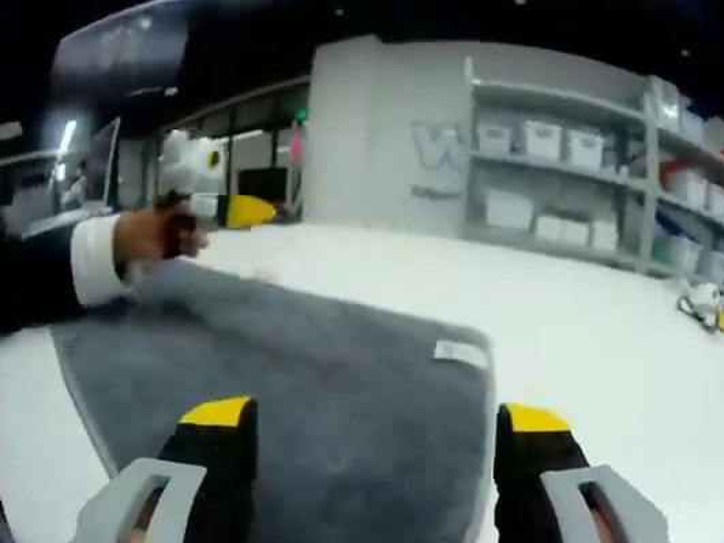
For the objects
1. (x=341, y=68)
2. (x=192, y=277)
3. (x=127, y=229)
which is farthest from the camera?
(x=341, y=68)

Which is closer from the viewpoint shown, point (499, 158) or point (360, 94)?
point (499, 158)

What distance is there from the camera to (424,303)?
0.40 m

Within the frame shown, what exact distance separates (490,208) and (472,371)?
2.11 m

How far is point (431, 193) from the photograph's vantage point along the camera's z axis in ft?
8.55

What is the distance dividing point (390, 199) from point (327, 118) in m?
1.06

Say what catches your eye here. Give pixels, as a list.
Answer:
- white table (622, 329)

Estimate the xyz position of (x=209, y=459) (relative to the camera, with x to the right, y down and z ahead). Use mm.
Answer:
(-46, 56, 65)

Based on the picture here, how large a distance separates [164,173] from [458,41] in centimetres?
306.5

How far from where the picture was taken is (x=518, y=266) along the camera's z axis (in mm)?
670

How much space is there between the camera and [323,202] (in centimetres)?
284.7

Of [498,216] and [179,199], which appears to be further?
[498,216]

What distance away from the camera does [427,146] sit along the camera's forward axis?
8.250ft

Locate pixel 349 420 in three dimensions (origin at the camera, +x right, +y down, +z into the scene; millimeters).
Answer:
(-9, 102, 180)

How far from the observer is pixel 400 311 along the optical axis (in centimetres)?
37.4

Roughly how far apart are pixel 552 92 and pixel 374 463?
2.29 m

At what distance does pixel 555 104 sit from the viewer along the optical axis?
1.59 meters

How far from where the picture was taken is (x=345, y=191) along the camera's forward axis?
2.77 m
